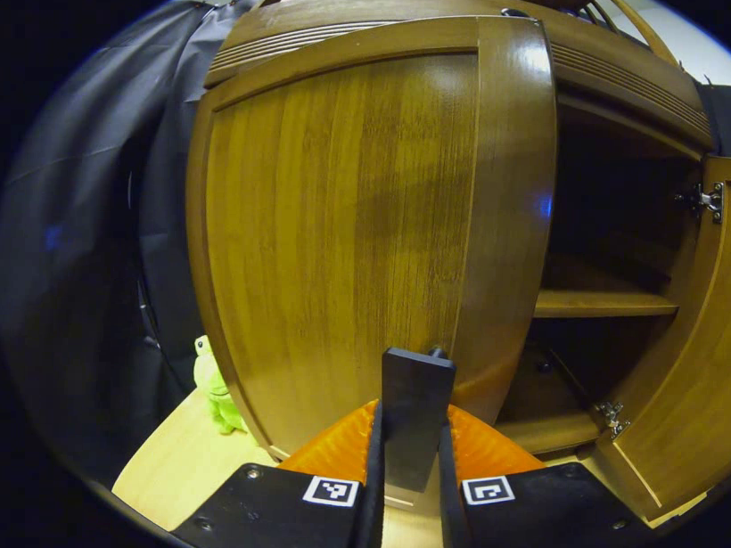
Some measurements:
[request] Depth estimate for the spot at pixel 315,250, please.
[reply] approximately 5.5 inches
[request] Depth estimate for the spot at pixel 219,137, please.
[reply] approximately 5.7 inches
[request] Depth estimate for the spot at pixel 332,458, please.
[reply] approximately 3.1 inches
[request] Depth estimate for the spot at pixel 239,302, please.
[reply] approximately 7.4 inches
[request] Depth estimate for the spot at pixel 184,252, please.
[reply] approximately 22.0 inches
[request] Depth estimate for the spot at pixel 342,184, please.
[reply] approximately 4.7 inches
